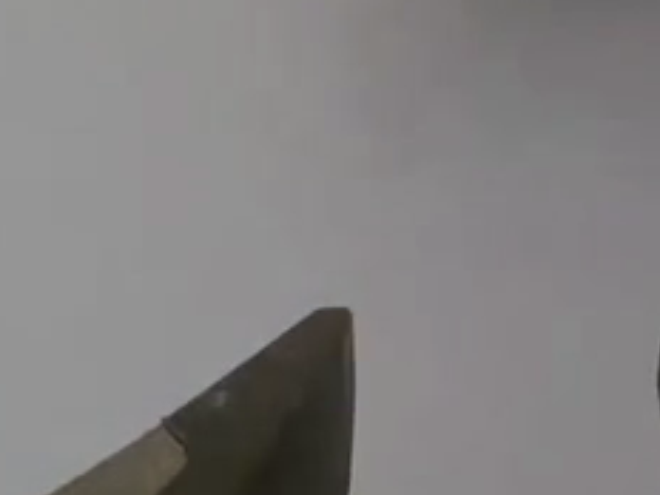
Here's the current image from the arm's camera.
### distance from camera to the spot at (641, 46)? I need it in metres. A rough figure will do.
It's roughly 0.27 m from the lens.

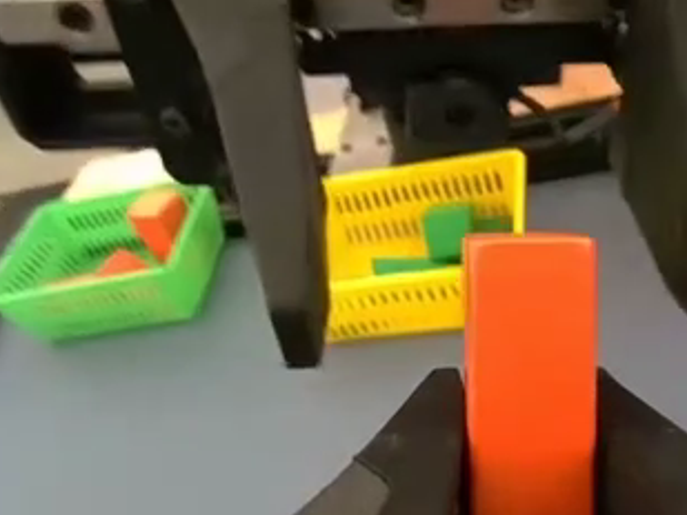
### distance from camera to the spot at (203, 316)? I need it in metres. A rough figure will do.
It's roughly 0.53 m from the lens.

